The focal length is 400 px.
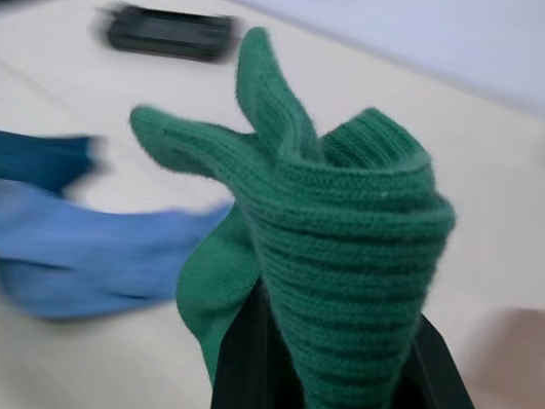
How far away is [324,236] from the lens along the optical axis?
0.053 m

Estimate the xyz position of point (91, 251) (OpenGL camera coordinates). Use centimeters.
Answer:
(-15.6, -4.0, -34.7)

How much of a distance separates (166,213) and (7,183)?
0.515 ft

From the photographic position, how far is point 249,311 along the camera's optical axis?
0.071m

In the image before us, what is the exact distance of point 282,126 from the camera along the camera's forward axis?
6.6 cm

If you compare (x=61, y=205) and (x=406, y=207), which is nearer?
(x=406, y=207)

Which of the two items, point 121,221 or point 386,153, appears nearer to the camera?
point 386,153

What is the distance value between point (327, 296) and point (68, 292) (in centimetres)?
31.5

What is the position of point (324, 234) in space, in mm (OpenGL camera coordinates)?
(7, -4, -53)

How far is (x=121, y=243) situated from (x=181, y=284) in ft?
0.867

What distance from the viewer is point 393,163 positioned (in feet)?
0.222

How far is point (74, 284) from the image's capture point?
0.320 metres

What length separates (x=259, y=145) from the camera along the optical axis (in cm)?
6.9

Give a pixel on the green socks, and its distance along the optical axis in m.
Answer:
(337,235), 0.052 m

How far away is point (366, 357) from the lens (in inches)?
2.12

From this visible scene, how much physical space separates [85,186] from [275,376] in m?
0.413

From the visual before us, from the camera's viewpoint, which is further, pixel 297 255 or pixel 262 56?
pixel 262 56

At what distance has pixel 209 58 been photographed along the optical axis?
2.019 feet
